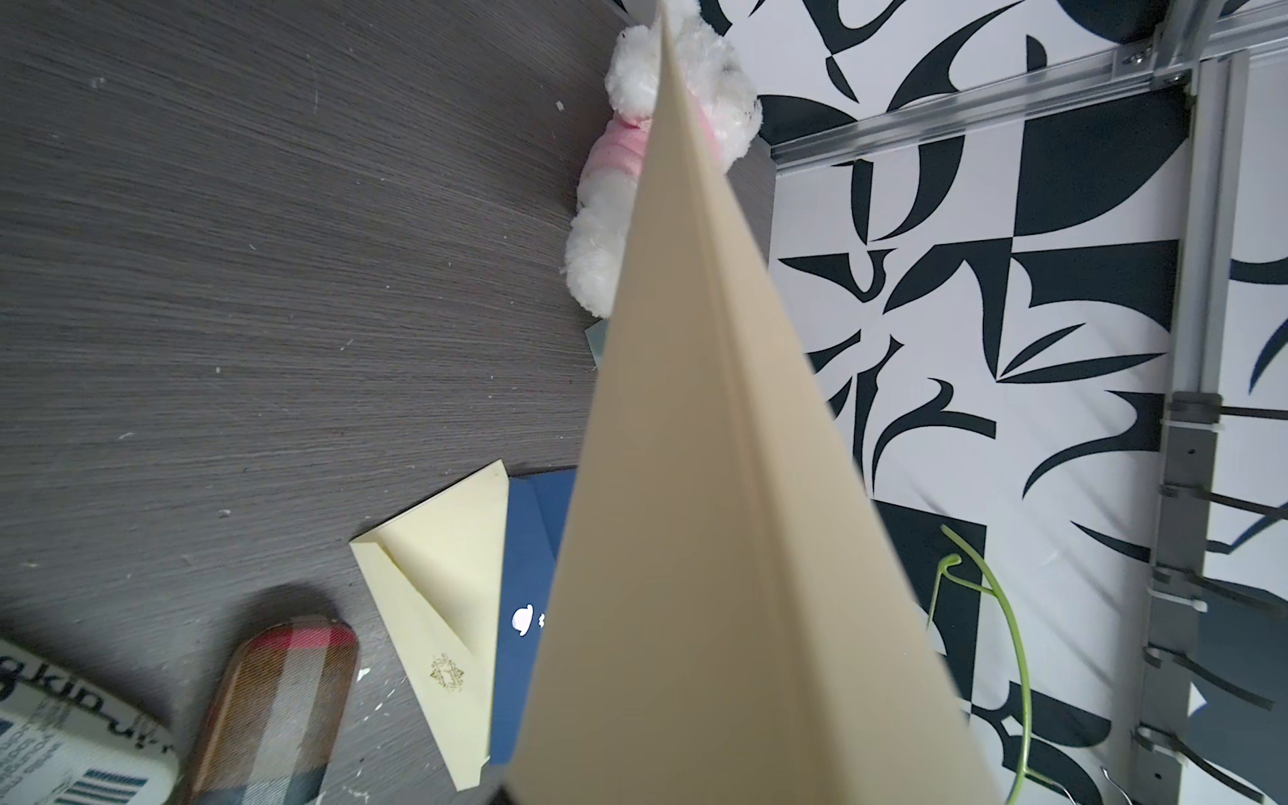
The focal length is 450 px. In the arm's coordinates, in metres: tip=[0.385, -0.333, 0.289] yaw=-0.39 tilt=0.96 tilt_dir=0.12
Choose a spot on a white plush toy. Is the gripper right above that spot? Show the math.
White plush toy: at (722, 90)
Spot straight below the gripper: (304, 464)
Error right in the picture ≈ 0.257 m
Error up in the picture ≈ 0.261 m
Picture right, in the arm's axes = (cos(yaw), sin(yaw)) = (cos(-0.39), sin(-0.39)) = (0.925, -0.380)
Picture up, in the arm's axes = (-sin(yaw), cos(yaw)) = (0.380, 0.925)
Move = error right * picture right + error up * picture up = 0.257 * (0.925, -0.380) + 0.261 * (0.380, 0.925) = (0.337, 0.144) m
Goal = tip + move = (0.385, -0.333) + (0.337, 0.144) = (0.722, -0.189) m
Length of the move = sqrt(0.337^2 + 0.144^2) = 0.366 m
Lined up (within 0.02 m)? 0.366 >= 0.02, so no
